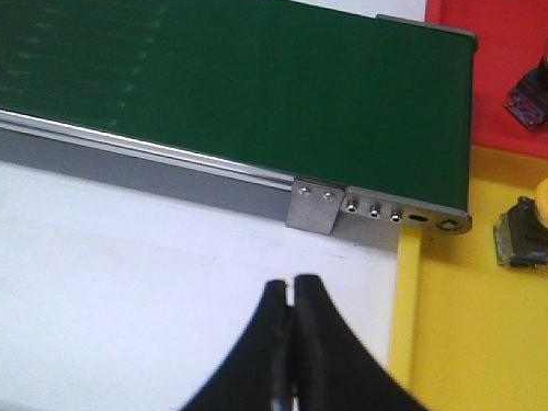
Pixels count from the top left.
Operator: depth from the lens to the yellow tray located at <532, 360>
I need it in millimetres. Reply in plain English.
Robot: The range from the camera to the yellow tray located at <532, 360> is 360mm.
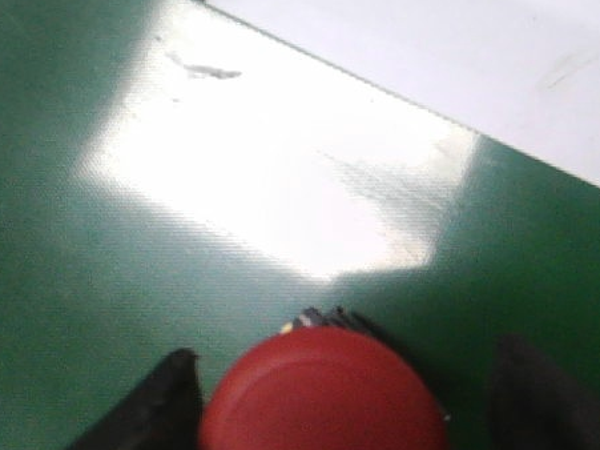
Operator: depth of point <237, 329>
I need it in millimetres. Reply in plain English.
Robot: The range from the camera to point <237, 329> is 177mm.
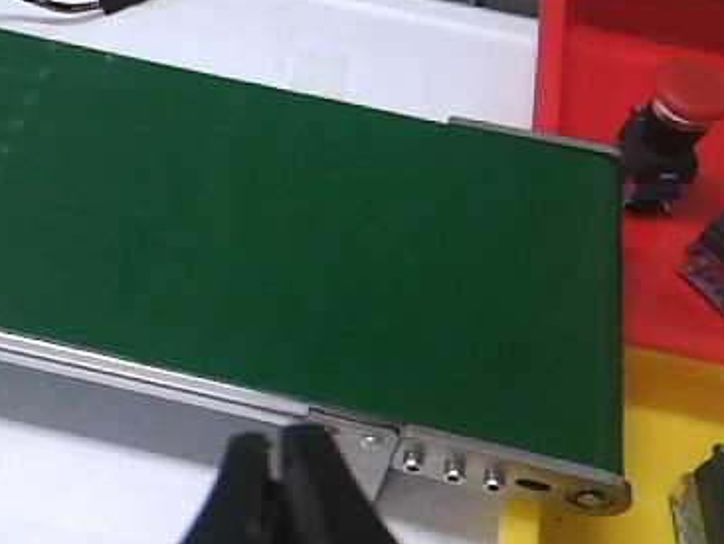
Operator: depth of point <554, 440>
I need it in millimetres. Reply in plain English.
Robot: The range from the camera to point <554, 440> is 349mm.
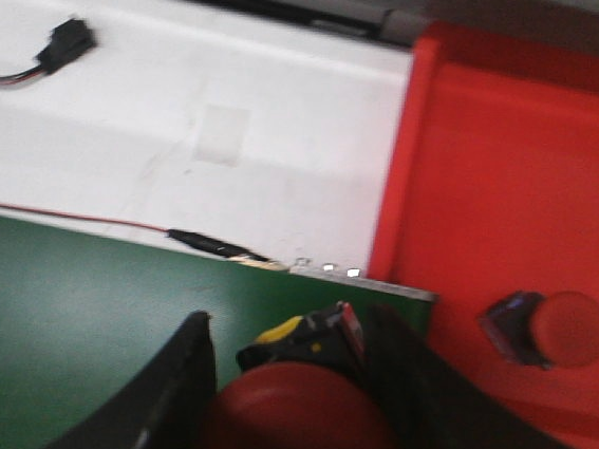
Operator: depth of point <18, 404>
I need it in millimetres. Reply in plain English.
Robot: The range from the camera to point <18, 404> is 249mm.
